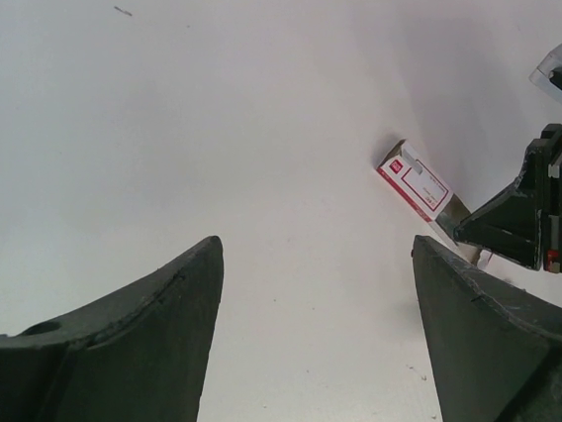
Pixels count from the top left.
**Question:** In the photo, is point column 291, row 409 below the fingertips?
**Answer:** Yes.

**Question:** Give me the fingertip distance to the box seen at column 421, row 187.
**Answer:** 9.5 inches.

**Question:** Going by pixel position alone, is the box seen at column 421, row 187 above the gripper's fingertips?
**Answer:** Yes.

